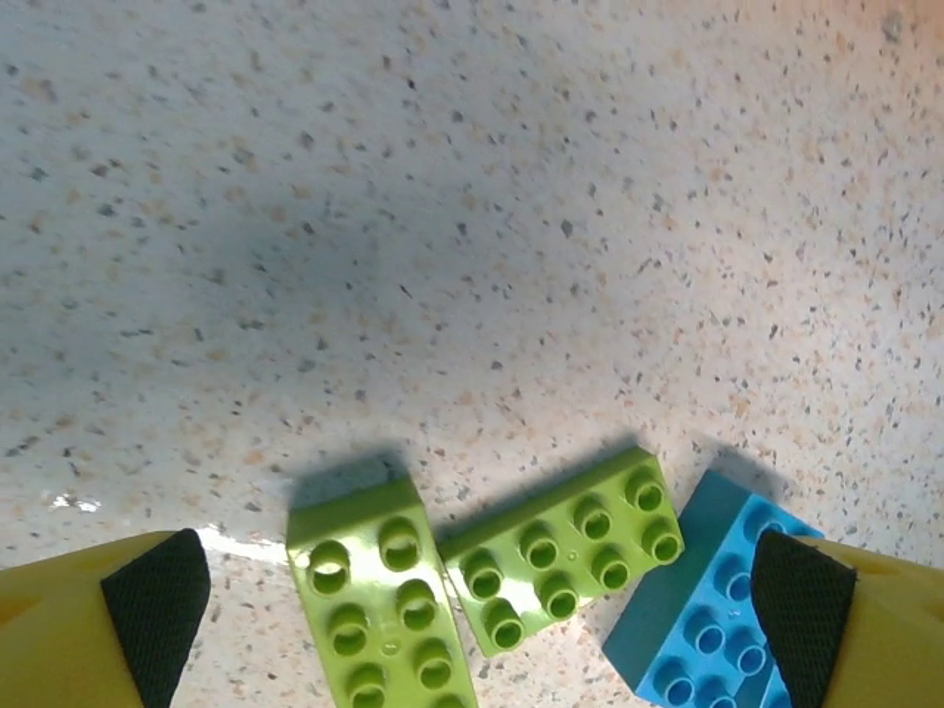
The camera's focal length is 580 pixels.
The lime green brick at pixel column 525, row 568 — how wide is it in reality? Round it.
The true width of the lime green brick at pixel column 525, row 568 is 0.03 meters.
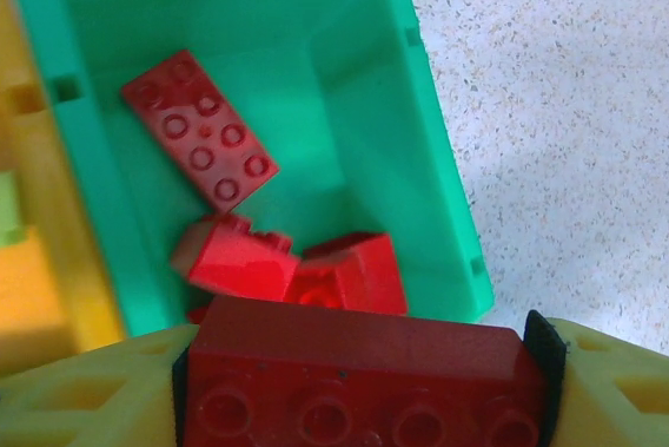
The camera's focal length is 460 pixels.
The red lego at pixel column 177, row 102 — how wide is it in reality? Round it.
The true width of the red lego at pixel column 177, row 102 is 0.03 meters.
